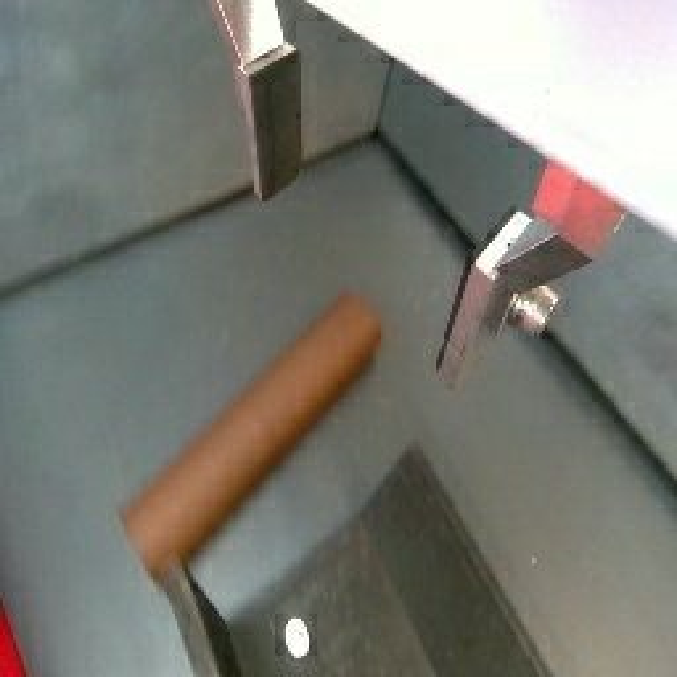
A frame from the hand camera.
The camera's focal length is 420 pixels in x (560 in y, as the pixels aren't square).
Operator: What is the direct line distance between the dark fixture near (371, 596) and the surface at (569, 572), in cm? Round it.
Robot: Around 10 centimetres, point to point.
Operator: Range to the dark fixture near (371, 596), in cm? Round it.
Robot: The dark fixture near (371, 596) sits about 19 centimetres away.
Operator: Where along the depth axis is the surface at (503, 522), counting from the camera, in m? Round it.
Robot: The depth is 0.21 metres.
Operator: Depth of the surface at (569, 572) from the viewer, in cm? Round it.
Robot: The surface at (569, 572) sits about 20 centimetres away.
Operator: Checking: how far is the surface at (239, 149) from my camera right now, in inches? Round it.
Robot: It's roughly 12 inches from the lens.
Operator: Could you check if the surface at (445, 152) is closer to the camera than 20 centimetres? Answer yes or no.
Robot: no
